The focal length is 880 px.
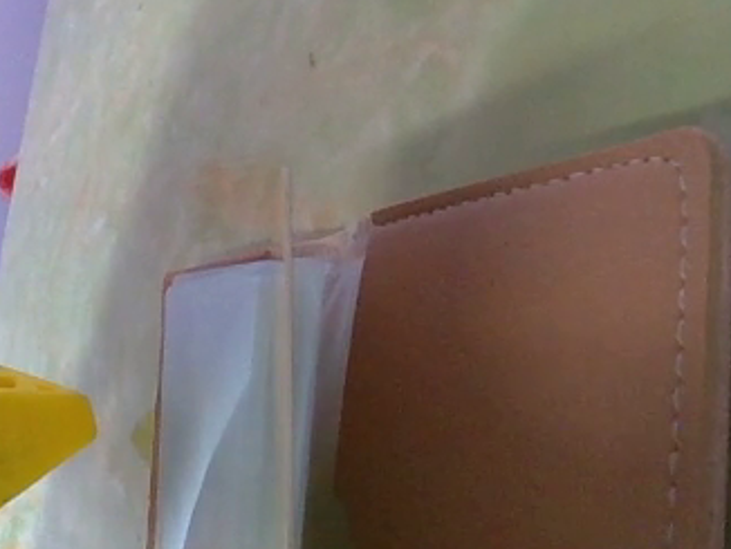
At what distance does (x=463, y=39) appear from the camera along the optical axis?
0.137 m

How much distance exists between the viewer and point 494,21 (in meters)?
0.131

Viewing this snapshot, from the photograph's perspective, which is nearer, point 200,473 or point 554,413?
point 554,413

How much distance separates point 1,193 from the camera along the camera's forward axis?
67.7 cm

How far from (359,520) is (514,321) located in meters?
0.041

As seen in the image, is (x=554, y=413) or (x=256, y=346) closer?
(x=554, y=413)

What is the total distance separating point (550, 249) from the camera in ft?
0.320

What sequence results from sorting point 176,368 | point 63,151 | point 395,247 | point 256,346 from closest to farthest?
point 395,247
point 256,346
point 176,368
point 63,151

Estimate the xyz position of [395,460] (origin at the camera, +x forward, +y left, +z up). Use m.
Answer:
(0.118, -0.004, -0.025)

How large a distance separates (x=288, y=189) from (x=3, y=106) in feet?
1.895

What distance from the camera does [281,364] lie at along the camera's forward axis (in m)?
0.148

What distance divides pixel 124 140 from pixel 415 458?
0.798 feet

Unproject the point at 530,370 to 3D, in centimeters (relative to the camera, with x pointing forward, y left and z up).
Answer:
(9.8, -1.8, -1.1)

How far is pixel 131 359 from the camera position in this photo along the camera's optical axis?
0.869ft

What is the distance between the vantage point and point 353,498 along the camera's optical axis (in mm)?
126

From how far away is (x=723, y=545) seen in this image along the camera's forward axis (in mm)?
78

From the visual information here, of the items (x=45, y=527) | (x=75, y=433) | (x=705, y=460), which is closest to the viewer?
(x=705, y=460)

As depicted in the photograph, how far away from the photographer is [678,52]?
10.0cm

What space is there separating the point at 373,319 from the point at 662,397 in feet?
0.170

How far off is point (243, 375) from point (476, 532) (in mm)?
69

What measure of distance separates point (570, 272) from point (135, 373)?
0.192m

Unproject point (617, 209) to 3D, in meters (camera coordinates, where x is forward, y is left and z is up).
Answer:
(0.090, -0.025, 0.007)

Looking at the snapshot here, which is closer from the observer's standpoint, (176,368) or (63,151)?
(176,368)
